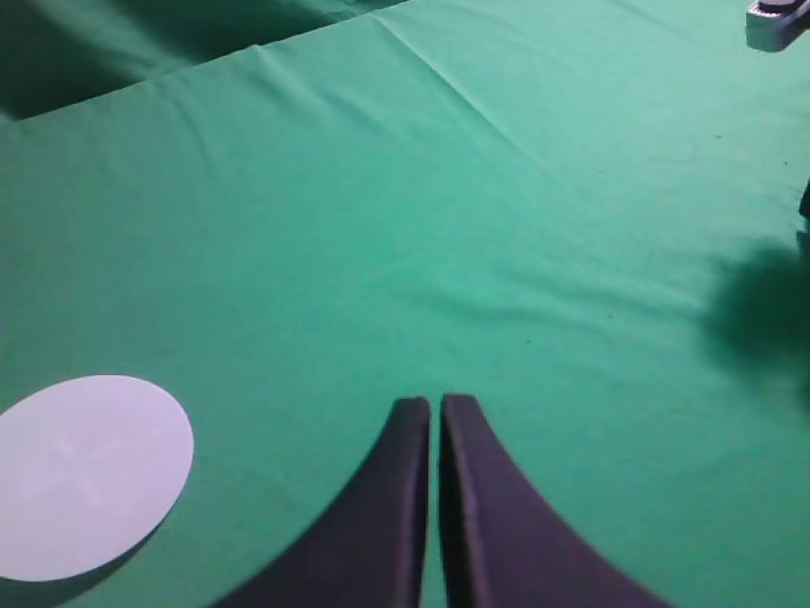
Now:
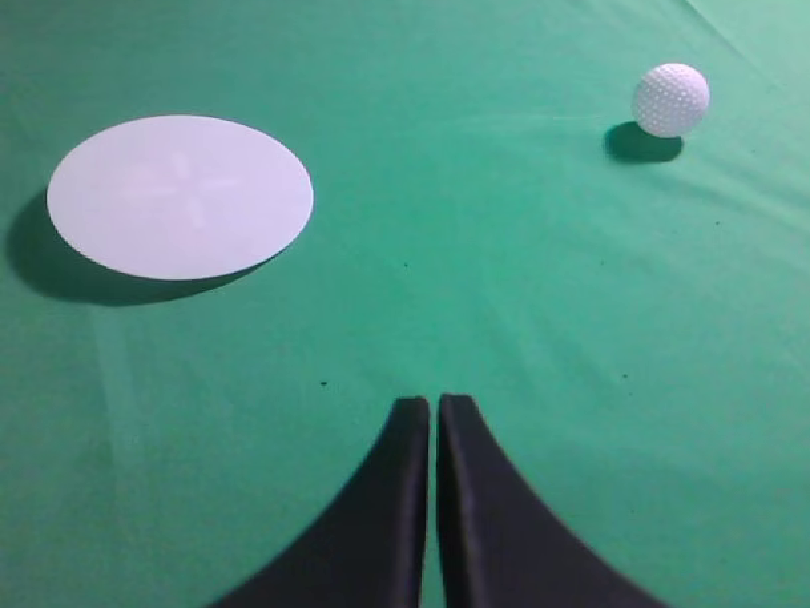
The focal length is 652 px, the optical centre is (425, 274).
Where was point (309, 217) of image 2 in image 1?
[193, 453]
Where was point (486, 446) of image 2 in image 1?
on the gripper
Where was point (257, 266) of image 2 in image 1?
[160, 523]
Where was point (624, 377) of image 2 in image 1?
hidden
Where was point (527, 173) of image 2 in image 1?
[370, 339]
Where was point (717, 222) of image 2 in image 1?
[529, 341]
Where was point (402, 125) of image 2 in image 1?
[253, 320]
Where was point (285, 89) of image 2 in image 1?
[138, 313]
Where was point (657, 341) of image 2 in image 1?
hidden
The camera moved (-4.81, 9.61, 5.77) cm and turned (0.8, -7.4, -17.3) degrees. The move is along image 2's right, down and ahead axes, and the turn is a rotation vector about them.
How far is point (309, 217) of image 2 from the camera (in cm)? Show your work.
Same point in image 1: (193, 453)
Lens distortion: small
Corrected for the turn = (193, 453) rotated by (-0.8, 7.4, 17.3) degrees = (241, 393)
Disparity in y = 393 - 217 = 176 px
Pixels from centre = 393 - 274 = 119 px
Depth = (focal length * move down - pixels from centre * move ahead) / disparity = (652 * 9.61 - 119 * 5.77) / 176 = (6265.72 - 686.63) / 176 = 5579.09 / 176 = 31.7 cm
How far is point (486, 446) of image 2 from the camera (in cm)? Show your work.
Same point in image 1: it moves with the camera, so can't triangulate
Depth by eye ~ 9.7 cm
